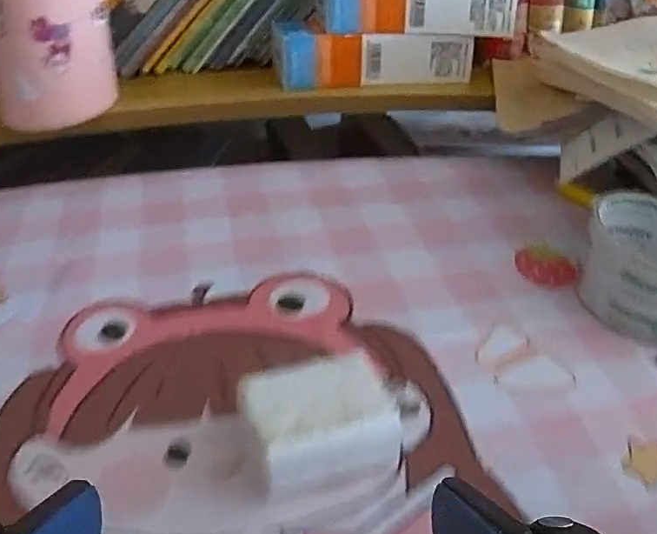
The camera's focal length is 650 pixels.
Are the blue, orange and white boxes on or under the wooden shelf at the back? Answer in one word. On
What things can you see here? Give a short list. White block, patterned mat, pink container, boxes, books, papers, roll of tape
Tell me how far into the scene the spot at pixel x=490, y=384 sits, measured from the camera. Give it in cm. 27.3
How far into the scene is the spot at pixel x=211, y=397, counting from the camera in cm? 26.2
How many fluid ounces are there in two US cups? There are 16 US fluid ounces in two US cups.
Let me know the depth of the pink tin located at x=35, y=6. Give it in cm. 34.9
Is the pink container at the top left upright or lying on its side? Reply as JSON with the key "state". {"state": "upright"}
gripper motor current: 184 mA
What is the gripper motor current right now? 184 mA
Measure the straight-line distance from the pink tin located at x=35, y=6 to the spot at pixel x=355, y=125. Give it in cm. 33.9
